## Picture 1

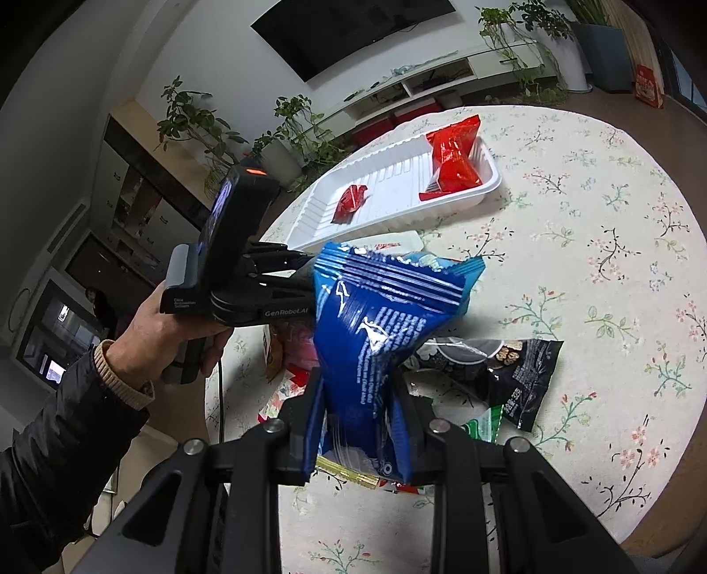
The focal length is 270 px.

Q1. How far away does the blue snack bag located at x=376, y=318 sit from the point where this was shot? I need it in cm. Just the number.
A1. 9.8

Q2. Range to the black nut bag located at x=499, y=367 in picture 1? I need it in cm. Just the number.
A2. 11.6

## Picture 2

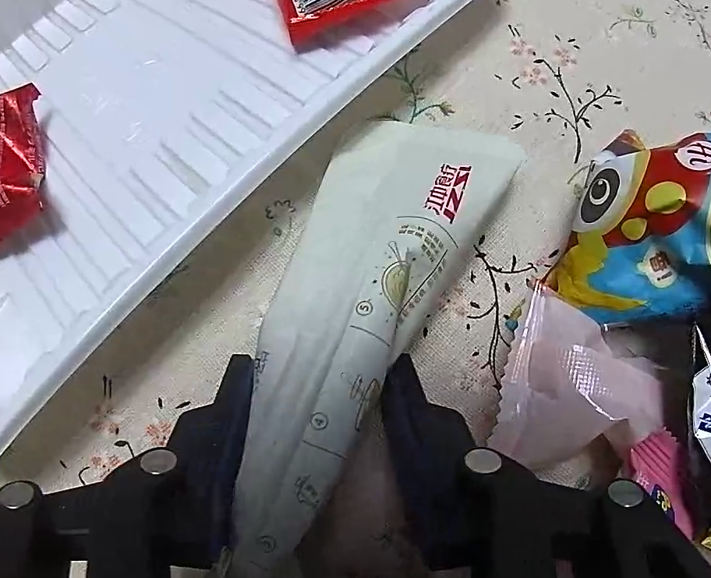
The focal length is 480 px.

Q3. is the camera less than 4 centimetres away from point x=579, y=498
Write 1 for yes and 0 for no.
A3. 0

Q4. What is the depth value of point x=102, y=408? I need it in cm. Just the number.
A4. 12.4

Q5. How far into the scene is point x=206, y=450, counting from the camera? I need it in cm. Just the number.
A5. 8.4

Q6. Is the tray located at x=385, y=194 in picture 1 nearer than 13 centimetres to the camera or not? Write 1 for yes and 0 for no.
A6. 0

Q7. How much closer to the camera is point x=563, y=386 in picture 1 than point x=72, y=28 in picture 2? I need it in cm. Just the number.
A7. 5.4

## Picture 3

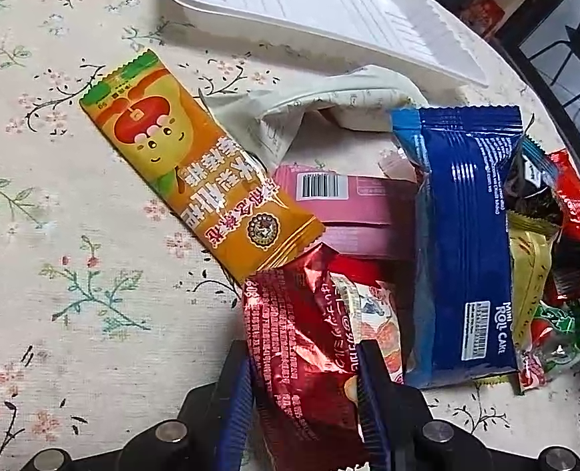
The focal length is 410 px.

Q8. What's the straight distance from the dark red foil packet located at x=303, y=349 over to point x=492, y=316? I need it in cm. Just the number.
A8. 9.8

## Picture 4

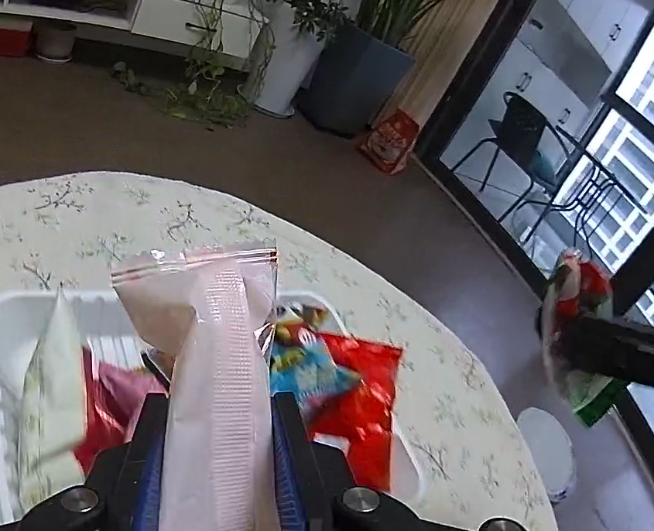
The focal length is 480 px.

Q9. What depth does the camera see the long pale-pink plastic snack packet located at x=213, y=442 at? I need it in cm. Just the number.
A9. 10.1

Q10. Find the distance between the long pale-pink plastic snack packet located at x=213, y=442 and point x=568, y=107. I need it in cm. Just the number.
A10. 349.6

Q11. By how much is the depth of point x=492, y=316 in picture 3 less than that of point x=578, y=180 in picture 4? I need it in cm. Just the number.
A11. 287.4

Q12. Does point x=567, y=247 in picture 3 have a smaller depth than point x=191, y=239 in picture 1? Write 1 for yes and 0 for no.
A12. 1

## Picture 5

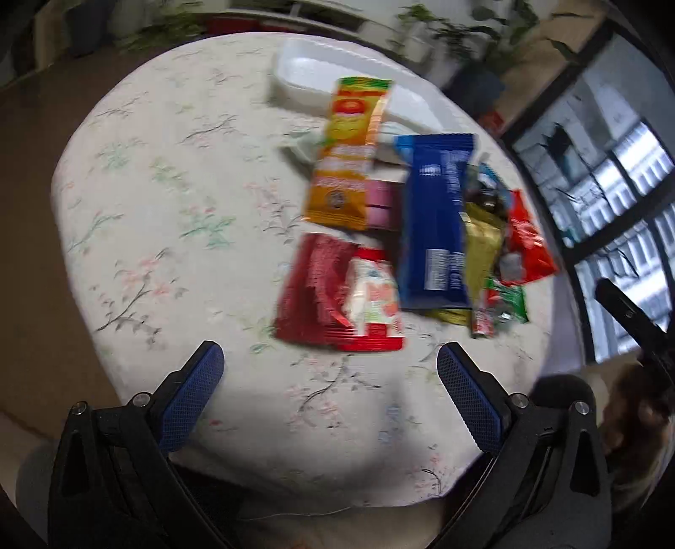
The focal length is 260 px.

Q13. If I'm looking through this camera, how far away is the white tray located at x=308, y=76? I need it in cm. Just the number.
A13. 24.1

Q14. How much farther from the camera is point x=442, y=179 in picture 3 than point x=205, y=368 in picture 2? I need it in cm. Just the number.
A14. 3.7

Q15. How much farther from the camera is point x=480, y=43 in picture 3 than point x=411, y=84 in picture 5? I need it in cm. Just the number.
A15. 11.1

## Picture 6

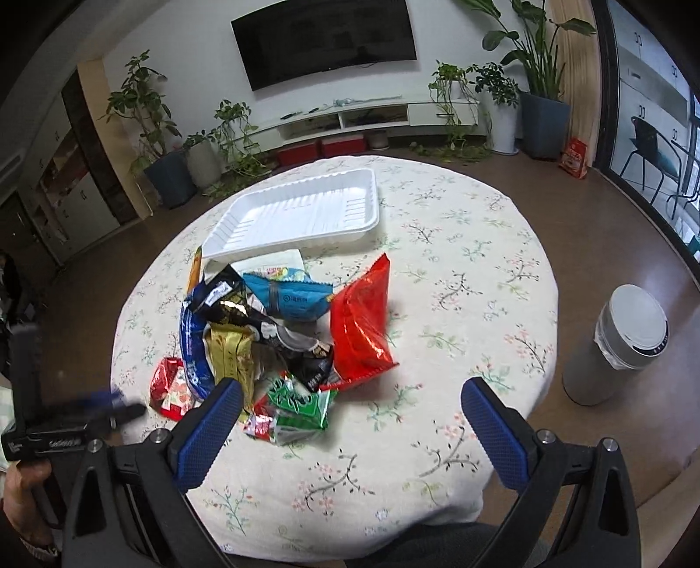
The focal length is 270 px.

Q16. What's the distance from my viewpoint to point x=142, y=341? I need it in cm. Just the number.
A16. 29.0

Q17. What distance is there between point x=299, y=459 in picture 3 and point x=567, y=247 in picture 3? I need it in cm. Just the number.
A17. 21.9

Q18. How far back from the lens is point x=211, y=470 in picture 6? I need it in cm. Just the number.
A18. 16.3

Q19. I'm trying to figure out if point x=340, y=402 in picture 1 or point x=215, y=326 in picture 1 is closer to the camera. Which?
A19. point x=340, y=402 in picture 1

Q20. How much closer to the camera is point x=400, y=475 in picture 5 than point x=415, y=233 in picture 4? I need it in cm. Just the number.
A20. 180.5

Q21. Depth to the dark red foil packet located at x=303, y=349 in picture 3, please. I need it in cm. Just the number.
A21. 10.9

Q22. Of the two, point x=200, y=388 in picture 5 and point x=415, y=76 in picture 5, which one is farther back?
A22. point x=415, y=76 in picture 5

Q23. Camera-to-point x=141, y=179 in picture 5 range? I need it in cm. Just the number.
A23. 12.3

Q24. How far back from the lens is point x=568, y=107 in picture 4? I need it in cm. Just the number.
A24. 291.1

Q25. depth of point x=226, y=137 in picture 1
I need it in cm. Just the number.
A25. 190.4

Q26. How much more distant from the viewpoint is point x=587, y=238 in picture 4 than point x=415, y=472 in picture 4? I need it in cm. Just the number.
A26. 264.7

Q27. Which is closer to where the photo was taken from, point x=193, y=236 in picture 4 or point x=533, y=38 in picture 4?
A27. point x=193, y=236 in picture 4

